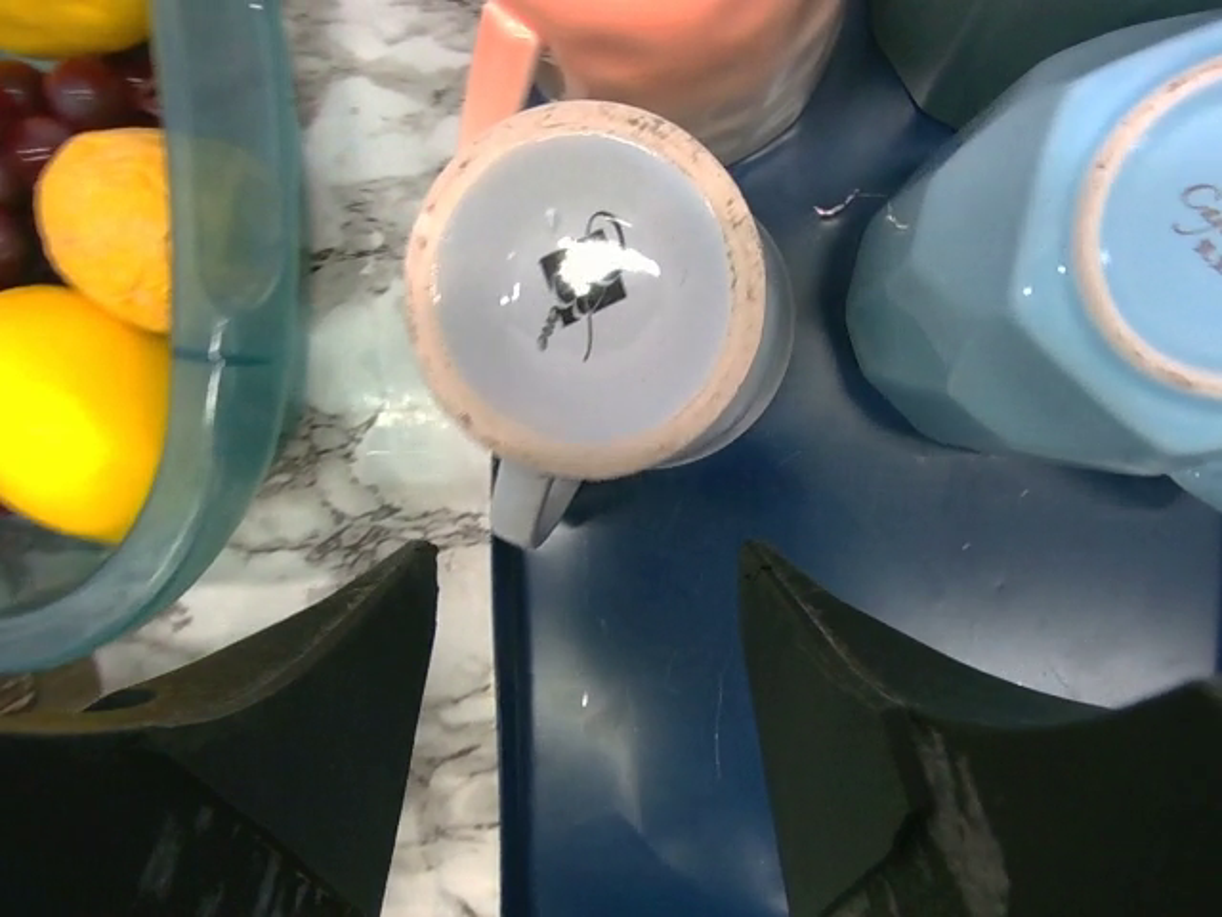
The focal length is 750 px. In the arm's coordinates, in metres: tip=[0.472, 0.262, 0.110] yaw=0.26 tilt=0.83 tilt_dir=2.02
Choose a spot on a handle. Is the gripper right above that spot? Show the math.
Handle: pixel (531, 501)
Going straight down, the gripper lands at: (651, 508)
Error right in the image ≈ -0.020 m
Error up in the image ≈ 0.008 m
Image right, in the arm's axes = (cos(yaw), sin(yaw)) = (cos(0.26), sin(0.26)) = (0.966, 0.257)
Image up, in the arm's axes = (-sin(yaw), cos(yaw)) = (-0.257, 0.966)
Move = error right × image right + error up × image up = -0.020 × (0.966, 0.257) + 0.008 × (-0.257, 0.966) = (-0.021, 0.003) m
Target = tip + move = (0.472, 0.262) + (-0.021, 0.003) = (0.451, 0.265) m
Length of the move = √((-0.021)² + 0.003²) = 0.021 m
Lined up (within 0.02 m)? 0.021 ≥ 0.02, so no
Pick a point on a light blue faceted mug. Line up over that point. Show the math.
Light blue faceted mug: pixel (1037, 287)
Going straight down, the gripper lands at: (651, 508)
Error right in the image ≈ 0.075 m
Error up in the image ≈ 0.047 m
Image right, in the arm's axes = (cos(yaw), sin(yaw)) = (cos(0.26), sin(0.26)) = (0.966, 0.257)
Image up, in the arm's axes = (-sin(yaw), cos(yaw)) = (-0.257, 0.966)
Move = error right × image right + error up × image up = 0.075 × (0.966, 0.257) + 0.047 × (-0.257, 0.966) = (0.060, 0.065) m
Target = tip + move = (0.472, 0.262) + (0.060, 0.065) = (0.532, 0.327) m
Length of the move = √(0.060² + 0.065²) = 0.088 m
Lined up to begin with (within 0.02 m)? 0.088 ≥ 0.02, so no
